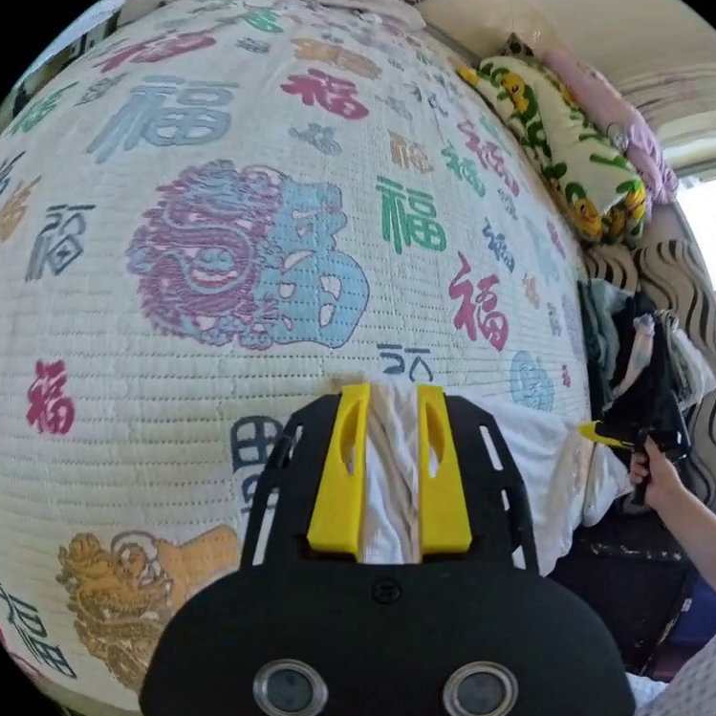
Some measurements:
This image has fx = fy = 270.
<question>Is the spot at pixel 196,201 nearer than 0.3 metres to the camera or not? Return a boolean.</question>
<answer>True</answer>
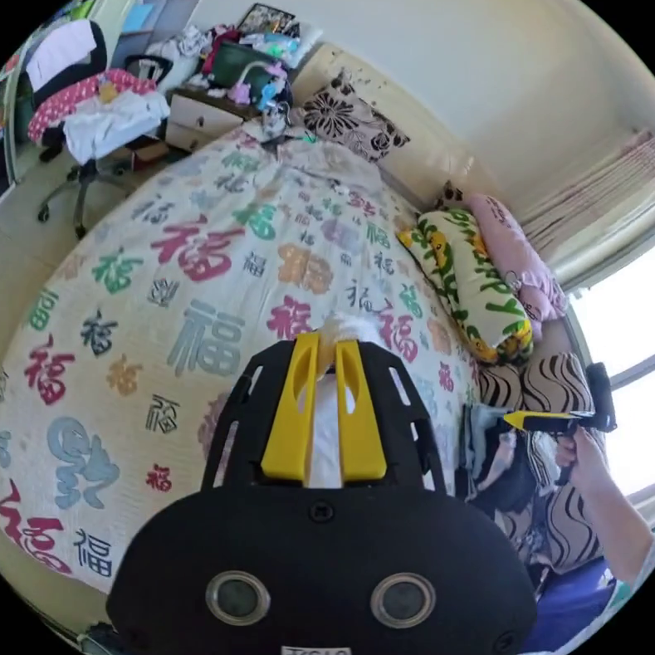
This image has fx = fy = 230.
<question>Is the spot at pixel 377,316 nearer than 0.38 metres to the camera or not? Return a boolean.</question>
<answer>False</answer>
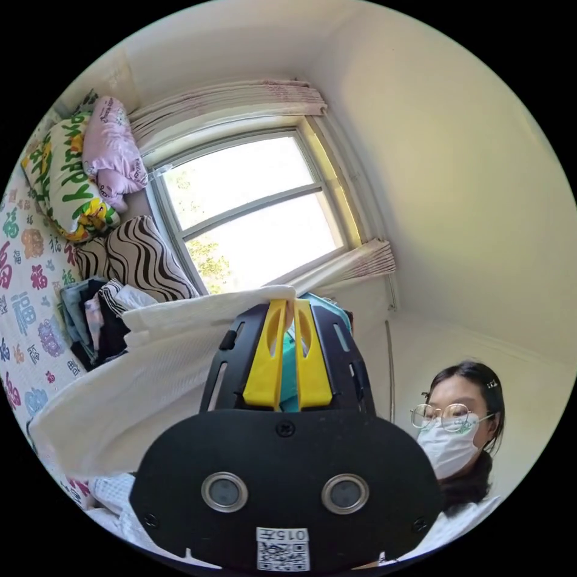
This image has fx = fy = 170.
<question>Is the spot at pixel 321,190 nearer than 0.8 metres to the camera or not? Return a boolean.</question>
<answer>False</answer>
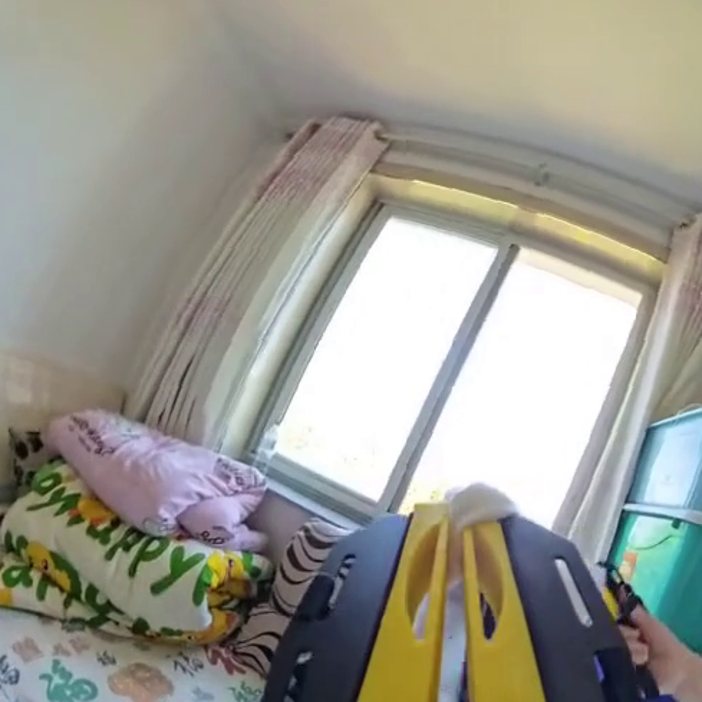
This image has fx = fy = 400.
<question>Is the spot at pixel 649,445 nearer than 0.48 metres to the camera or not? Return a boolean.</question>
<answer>False</answer>
